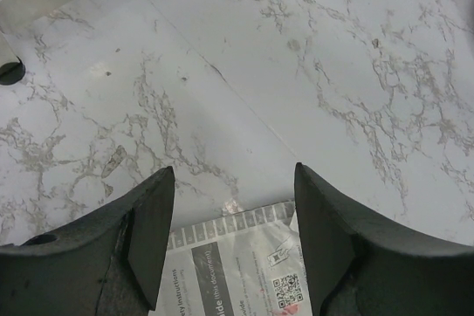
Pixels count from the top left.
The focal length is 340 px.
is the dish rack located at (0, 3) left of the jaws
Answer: yes
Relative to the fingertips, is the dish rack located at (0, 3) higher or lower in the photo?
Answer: The dish rack located at (0, 3) is higher in the photo.
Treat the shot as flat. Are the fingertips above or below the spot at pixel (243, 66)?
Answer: The fingertips appear below the spot at pixel (243, 66) in the shot.
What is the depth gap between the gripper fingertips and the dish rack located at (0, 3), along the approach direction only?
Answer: Close to 9.5 cm.
